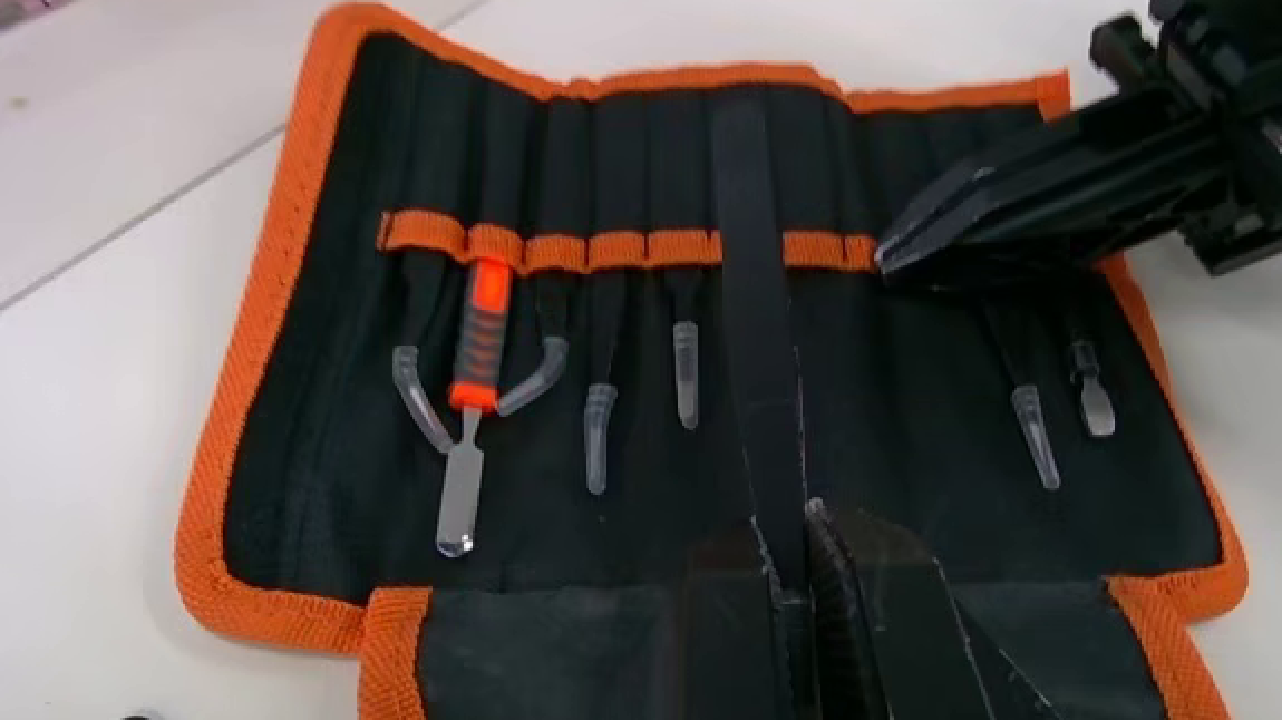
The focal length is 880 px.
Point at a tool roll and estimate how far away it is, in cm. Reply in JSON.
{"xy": [433, 161], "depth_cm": 22.0}
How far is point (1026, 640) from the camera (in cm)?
16.7
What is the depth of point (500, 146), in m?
0.231
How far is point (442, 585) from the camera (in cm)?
16.7
